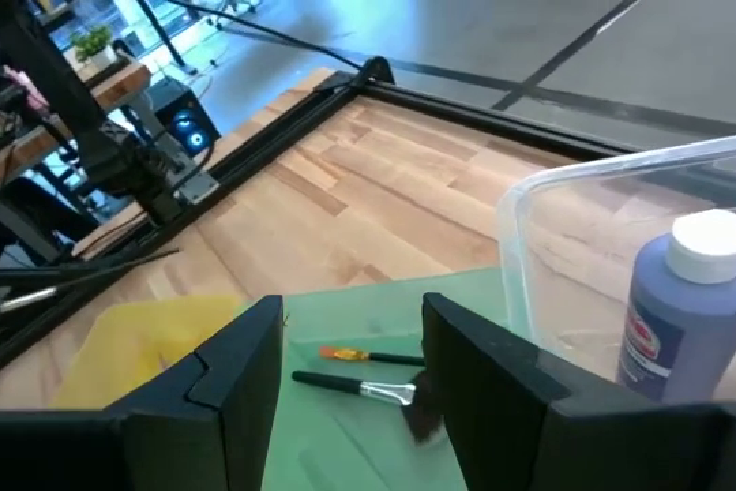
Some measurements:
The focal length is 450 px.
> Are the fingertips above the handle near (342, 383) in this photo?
Yes.
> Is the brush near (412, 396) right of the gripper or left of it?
Right, as far as I can tell.
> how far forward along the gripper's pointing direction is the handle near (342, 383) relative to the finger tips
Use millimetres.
227 millimetres more.
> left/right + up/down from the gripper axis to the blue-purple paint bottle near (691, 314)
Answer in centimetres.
Move 15.8 centimetres right and 4.5 centimetres down.
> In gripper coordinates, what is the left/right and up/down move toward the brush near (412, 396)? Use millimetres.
It's 64 millimetres right and 187 millimetres down.
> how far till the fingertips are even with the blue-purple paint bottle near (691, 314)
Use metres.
0.080 metres more.
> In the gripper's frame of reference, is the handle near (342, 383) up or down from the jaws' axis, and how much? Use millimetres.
Shift 198 millimetres down.
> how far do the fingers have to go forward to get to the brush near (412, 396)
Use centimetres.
Close to 19.7 centimetres.
